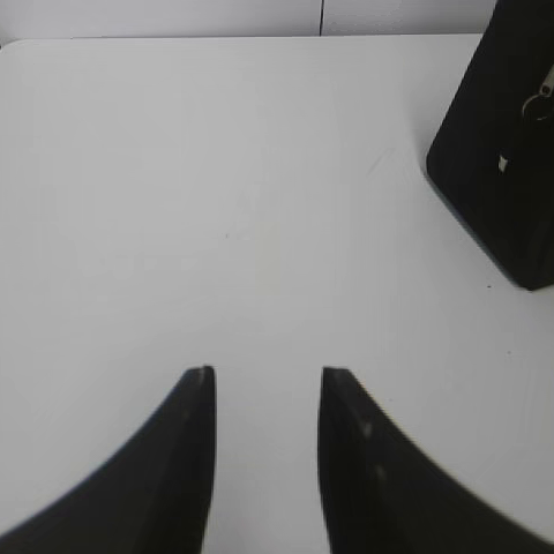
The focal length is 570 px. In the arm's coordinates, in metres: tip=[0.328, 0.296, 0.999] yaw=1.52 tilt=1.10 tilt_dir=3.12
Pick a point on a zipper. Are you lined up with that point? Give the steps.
Zipper: at (553, 80)
Going straight down, the gripper lands: below the picture
Offset right in the picture: about 0.184 m
Offset up in the picture: about 0.281 m
Picture right, in the arm's axes = (cos(yaw), sin(yaw)) = (cos(1.52), sin(1.52)) = (0.051, 0.999)
Picture up, in the arm's axes = (-sin(yaw), cos(yaw)) = (-0.999, 0.051)
Move = offset right * picture right + offset up * picture up = 0.184 * (0.051, 0.999) + 0.281 * (-0.999, 0.051) = (-0.271, 0.198) m
New position = tip + move = (0.328, 0.296) + (-0.271, 0.198) = (0.057, 0.494) m
Length of the move = sqrt((-0.271)^2 + 0.198^2) = 0.336 m
Lined up (within 0.02 m)? 0.336 >= 0.02, so no
